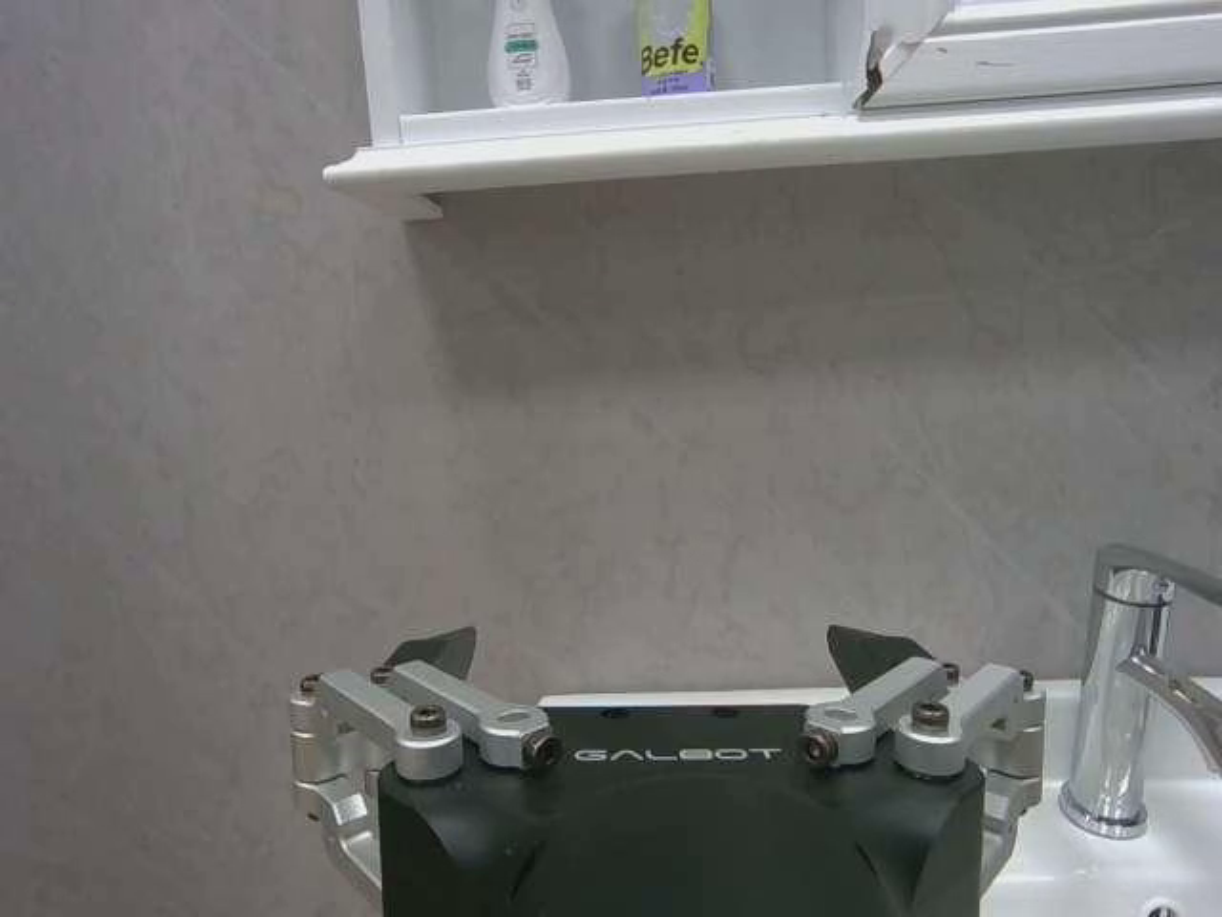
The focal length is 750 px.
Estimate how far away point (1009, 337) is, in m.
0.365
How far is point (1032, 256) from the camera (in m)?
0.358
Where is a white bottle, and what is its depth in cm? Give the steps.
Location: (522, 50)
Edges: (489, 53), (566, 53)
Size in the image = 566 − 489 = 77 px
Actual size ≈ 3.1 cm
Depth = focal length × actual size / size in the image = 750 × 3.1 / 77 = 30.2 cm
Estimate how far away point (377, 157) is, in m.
0.277
